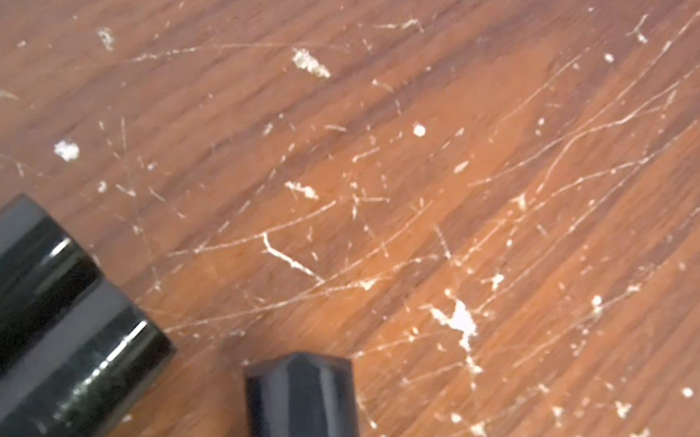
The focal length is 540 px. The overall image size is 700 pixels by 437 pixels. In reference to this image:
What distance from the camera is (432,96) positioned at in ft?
0.475

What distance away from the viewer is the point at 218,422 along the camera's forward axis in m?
0.103

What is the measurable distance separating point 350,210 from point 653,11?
0.353 ft

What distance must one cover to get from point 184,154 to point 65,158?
2.5cm

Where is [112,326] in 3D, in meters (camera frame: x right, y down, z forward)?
(-0.041, 0.018, 0.090)

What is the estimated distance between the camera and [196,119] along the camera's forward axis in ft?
0.432

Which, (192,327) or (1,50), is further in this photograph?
(1,50)

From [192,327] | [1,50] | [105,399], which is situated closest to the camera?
[105,399]

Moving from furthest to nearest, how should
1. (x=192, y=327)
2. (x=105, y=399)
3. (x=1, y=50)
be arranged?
(x=1, y=50) > (x=192, y=327) > (x=105, y=399)

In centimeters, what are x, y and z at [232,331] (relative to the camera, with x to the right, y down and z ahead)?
(-2.5, 2.3, 11.2)

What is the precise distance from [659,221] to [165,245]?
0.119 meters

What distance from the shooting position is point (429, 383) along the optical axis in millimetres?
114

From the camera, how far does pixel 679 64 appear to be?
16.2cm

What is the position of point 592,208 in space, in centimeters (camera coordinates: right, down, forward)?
(6.0, -0.1, 13.9)

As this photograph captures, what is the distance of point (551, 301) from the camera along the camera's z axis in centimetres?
12.6

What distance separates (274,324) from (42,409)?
4.6cm

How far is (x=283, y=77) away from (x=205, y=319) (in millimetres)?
60

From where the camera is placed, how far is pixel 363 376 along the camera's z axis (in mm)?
112

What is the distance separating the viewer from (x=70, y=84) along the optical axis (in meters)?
0.130

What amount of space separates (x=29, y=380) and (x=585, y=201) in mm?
126

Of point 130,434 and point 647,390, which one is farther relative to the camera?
point 647,390

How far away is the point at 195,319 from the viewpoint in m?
0.112
